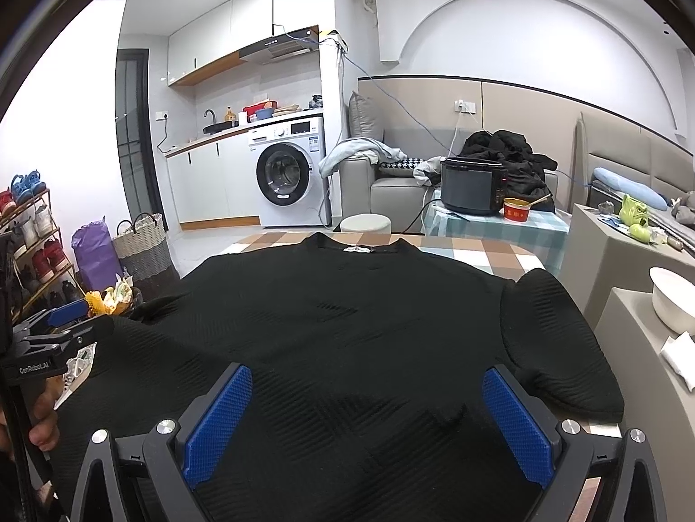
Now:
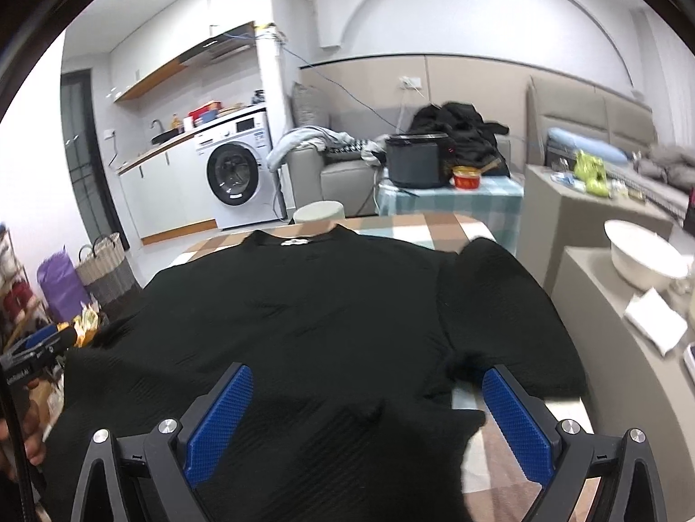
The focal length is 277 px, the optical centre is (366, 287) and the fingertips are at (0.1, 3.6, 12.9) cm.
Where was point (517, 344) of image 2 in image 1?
[569, 369]
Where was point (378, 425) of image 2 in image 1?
[456, 429]
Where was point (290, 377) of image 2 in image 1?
[355, 378]
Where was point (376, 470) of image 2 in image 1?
[448, 473]
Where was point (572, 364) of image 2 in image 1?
[613, 391]
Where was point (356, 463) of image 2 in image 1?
[429, 464]
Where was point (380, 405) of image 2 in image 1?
[460, 411]
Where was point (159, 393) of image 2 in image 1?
[209, 377]
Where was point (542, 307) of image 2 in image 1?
[590, 339]
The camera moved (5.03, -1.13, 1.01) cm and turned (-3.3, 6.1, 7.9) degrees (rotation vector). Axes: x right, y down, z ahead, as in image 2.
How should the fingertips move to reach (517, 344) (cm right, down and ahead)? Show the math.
In image 1: (569, 369)
Lens distortion: too large to triangulate
Depth ≈ 24.3 cm
Right of the camera ≈ 15.0 cm
Down from the camera ≈ 5.7 cm
Offset = (right, down, depth) − fingertips = (15.0, 5.7, 24.3) − (0.1, 3.6, 12.9) = (14.9, 2.1, 11.4) cm
If I closed now, would that point be between the fingertips? no
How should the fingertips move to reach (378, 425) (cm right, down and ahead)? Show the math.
In image 1: (456, 429)
Lens distortion: too large to triangulate
Depth ≈ 19.0 cm
Right of the camera ≈ 0.9 cm
Down from the camera ≈ 10.3 cm
Offset = (right, down, depth) − fingertips = (0.9, 10.3, 19.0) − (0.1, 3.6, 12.9) = (0.8, 6.7, 6.1) cm
If I closed now, would that point be between the fingertips? no
